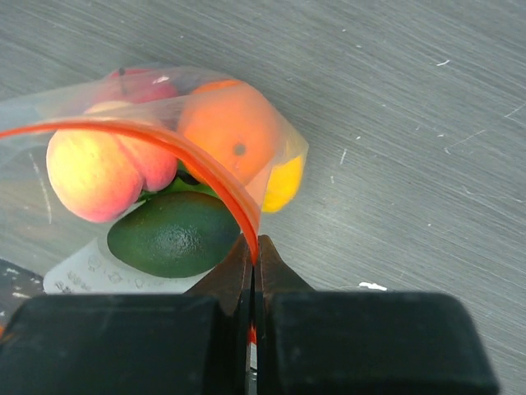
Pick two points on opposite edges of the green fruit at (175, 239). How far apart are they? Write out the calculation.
Real span: about 6.0 cm
Opposite edges: (148, 200), (198, 273)
Span in the image = sqrt((198 - 148)^2 + (273 - 200)^2) = 88 px
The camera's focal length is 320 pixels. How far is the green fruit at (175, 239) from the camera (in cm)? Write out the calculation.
Depth = focal length * real span / span in the image = 320 * 6.0 / 88 = 21.8 cm
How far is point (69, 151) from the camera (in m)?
0.180
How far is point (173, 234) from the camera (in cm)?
20.6
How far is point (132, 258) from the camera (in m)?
0.204
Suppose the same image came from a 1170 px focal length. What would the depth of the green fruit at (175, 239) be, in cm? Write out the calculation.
Depth = focal length * real span / span in the image = 1170 * 6.0 / 88 = 79.8 cm
